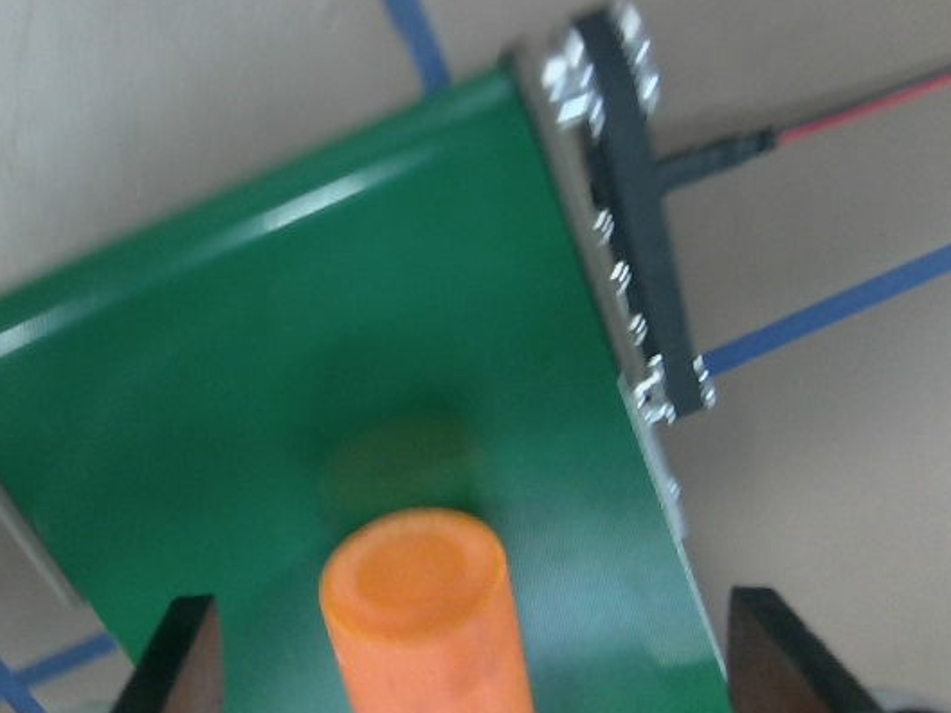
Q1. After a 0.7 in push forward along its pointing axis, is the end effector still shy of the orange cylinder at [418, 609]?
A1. Yes

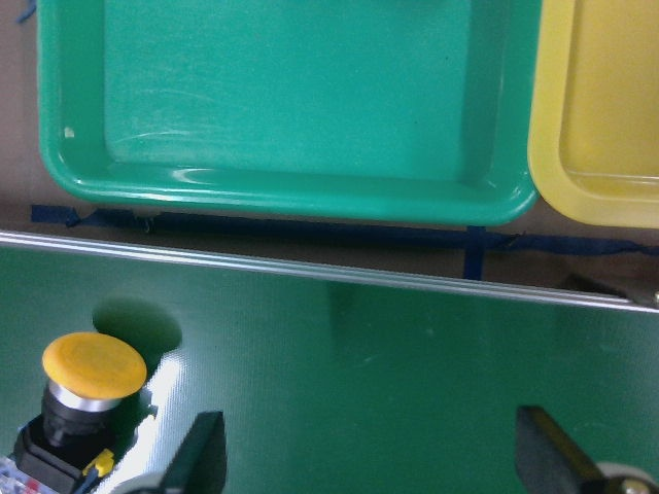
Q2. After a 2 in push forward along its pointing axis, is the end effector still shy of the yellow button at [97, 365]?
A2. No

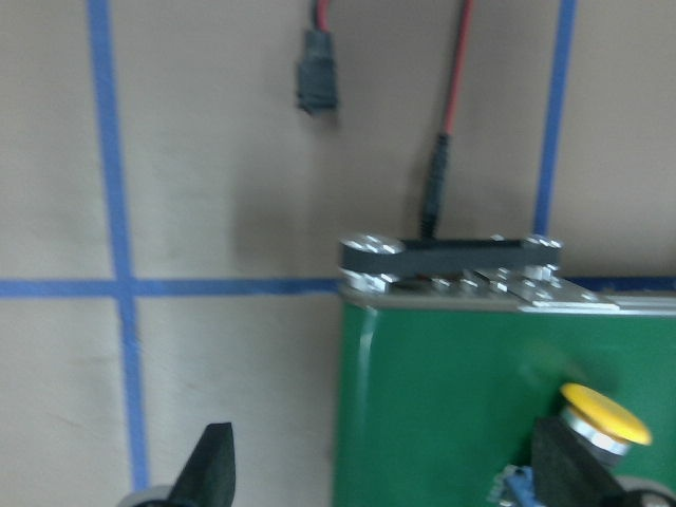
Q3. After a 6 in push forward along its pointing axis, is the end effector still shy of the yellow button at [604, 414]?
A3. No

